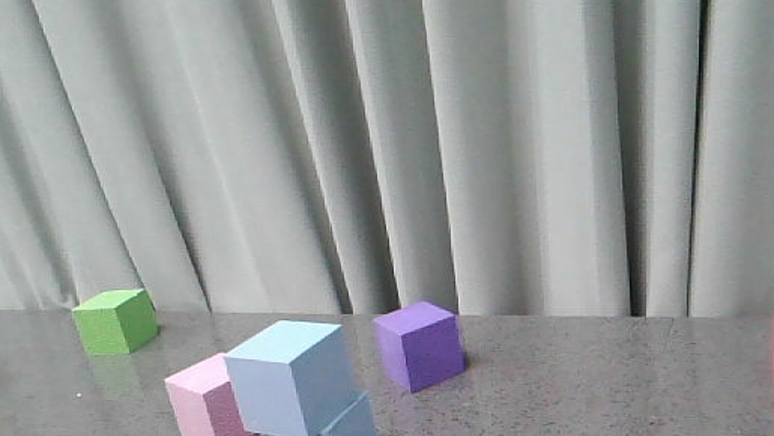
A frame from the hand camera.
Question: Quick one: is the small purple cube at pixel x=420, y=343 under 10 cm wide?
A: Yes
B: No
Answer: A

